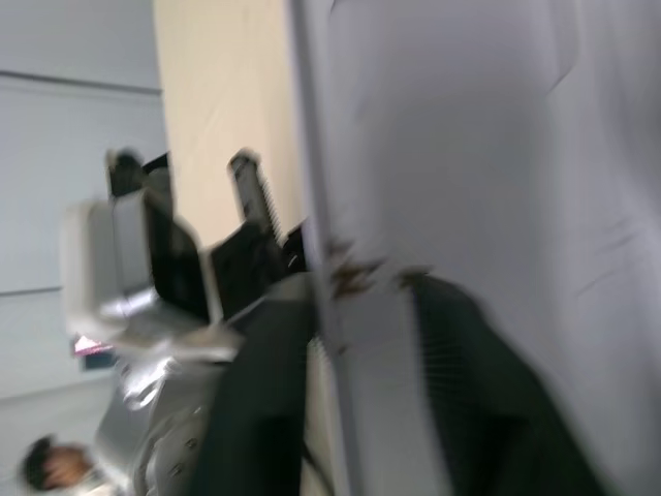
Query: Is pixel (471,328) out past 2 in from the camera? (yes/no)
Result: Yes.
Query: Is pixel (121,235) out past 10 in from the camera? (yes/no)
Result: No.
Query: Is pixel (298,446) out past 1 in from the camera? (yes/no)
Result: Yes.
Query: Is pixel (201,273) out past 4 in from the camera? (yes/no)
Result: Yes.
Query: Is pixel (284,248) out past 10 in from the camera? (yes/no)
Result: No.
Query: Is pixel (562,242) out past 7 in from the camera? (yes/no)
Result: No.
